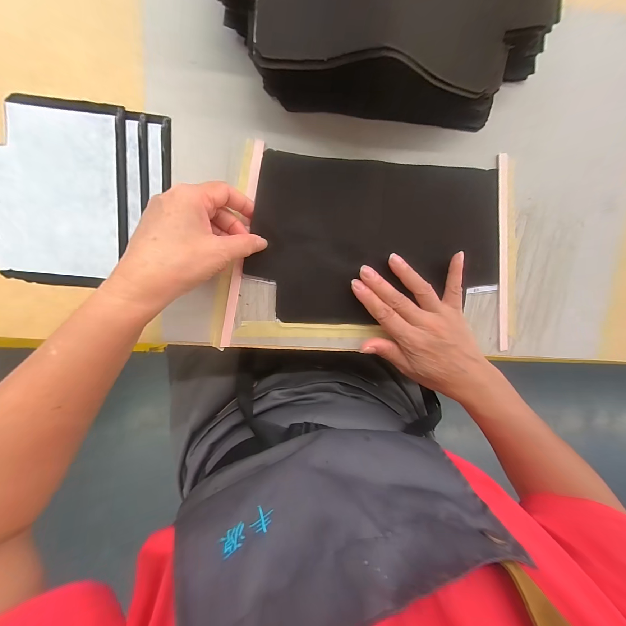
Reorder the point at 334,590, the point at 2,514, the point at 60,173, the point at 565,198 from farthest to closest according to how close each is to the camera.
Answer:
the point at 565,198 → the point at 60,173 → the point at 2,514 → the point at 334,590

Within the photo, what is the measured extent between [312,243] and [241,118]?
14.0 cm

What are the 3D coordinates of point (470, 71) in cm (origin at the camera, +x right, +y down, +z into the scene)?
(13.5, -20.6, 23.0)

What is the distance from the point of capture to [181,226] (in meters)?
0.200

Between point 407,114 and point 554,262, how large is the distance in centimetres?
23.7

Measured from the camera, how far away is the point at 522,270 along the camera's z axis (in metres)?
0.312

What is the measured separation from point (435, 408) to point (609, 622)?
26.7 centimetres

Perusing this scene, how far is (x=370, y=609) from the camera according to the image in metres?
0.135

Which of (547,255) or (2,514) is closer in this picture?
(2,514)

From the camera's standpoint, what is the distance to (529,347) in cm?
32.9

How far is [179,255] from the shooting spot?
0.636 feet

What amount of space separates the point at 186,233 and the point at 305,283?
13.3cm

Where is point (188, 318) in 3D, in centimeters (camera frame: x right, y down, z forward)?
(-13.5, 0.6, 29.1)

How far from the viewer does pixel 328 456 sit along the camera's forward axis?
0.236 meters

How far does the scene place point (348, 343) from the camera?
0.307 metres

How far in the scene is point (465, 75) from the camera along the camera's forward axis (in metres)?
0.231

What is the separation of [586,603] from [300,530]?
0.187 m

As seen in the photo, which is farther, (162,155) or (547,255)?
(547,255)

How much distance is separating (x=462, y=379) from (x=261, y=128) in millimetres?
326

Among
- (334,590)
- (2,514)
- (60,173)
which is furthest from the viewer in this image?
(60,173)

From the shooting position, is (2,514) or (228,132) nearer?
(2,514)

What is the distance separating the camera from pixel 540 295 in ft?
1.038

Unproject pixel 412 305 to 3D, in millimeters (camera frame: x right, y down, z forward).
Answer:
(105, -7, 285)
